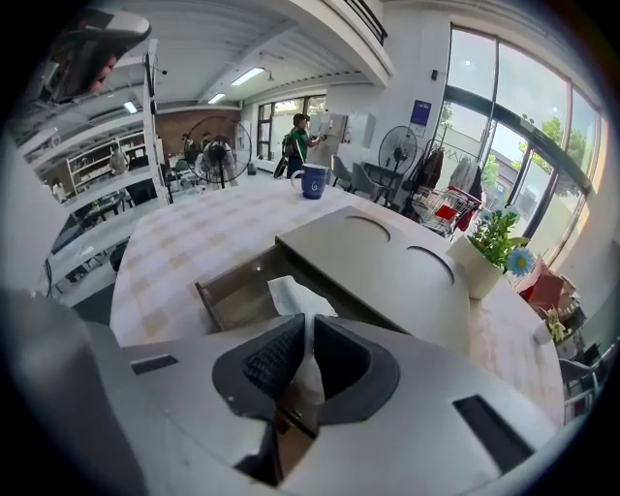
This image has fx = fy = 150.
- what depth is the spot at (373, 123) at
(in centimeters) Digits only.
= 219
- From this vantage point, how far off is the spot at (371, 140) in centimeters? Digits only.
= 243
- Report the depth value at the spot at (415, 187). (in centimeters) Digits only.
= 218
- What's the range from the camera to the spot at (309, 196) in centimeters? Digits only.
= 43
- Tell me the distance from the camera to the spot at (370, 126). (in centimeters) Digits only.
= 219
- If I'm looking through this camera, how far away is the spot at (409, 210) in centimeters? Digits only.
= 240
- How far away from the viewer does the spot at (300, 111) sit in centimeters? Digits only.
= 342
